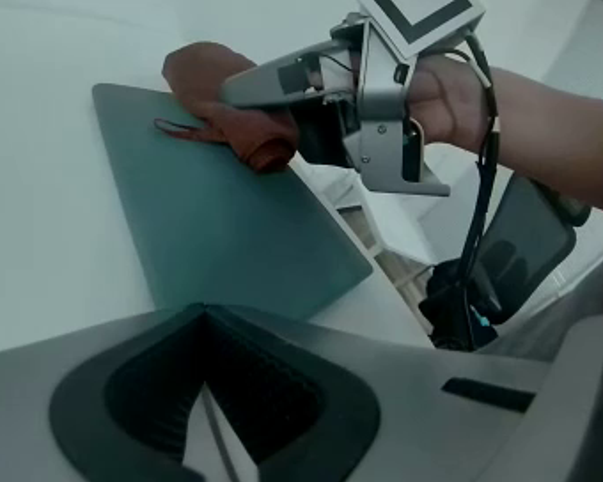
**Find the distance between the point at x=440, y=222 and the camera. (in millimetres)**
approximately 1746 millimetres

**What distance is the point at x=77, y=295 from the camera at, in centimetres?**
approximately 9.8 centimetres

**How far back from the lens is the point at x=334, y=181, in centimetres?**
approximately 147.0 centimetres

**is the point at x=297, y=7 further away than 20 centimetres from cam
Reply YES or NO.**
YES

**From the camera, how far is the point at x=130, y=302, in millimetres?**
approximately 115 millimetres

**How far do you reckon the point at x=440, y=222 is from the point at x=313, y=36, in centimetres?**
approximately 150.3 centimetres

